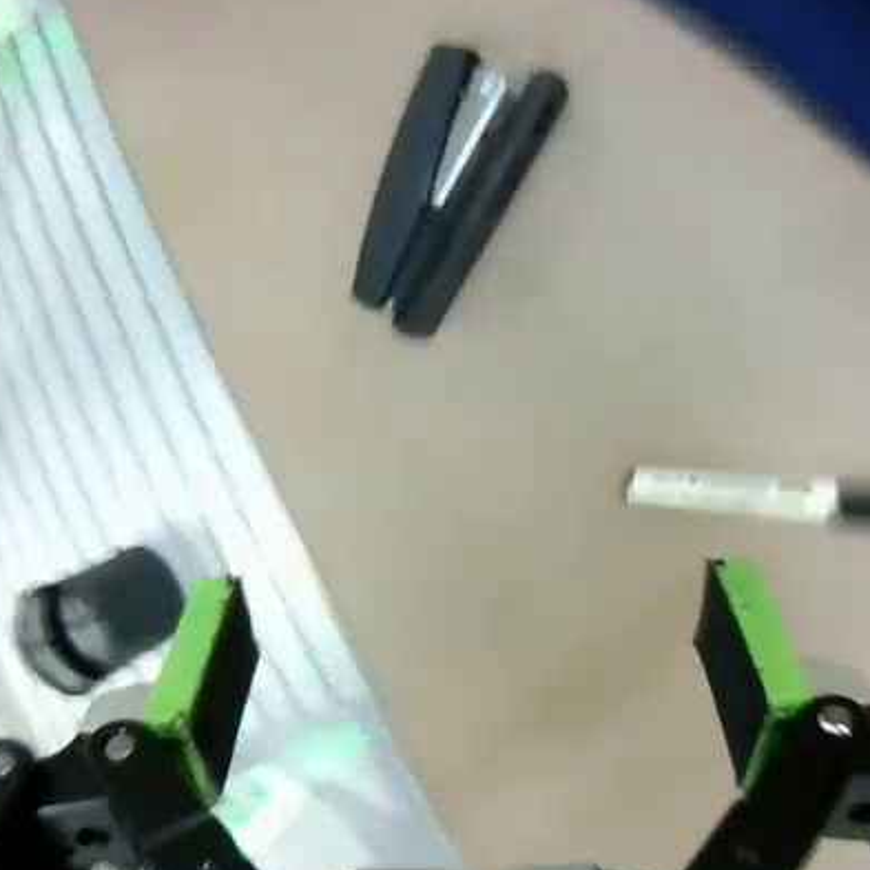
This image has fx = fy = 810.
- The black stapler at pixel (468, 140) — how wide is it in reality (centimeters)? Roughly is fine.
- roughly 5 centimeters
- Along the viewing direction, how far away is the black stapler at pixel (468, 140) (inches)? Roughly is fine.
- Looks like 12 inches.
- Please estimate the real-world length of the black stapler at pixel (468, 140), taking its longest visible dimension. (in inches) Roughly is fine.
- I make the black stapler at pixel (468, 140) about 4 inches.
